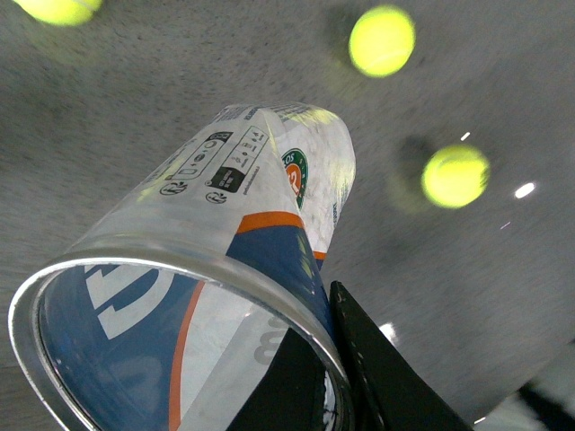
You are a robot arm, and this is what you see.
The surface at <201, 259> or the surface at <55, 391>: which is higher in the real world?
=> the surface at <201, 259>
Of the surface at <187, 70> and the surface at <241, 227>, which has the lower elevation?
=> the surface at <187, 70>
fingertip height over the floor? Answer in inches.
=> 9.5 inches
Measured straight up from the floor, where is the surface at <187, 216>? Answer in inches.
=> 10.2 inches
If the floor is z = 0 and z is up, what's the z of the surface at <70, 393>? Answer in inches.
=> 8.9 inches
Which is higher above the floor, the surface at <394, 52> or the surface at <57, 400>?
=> the surface at <57, 400>
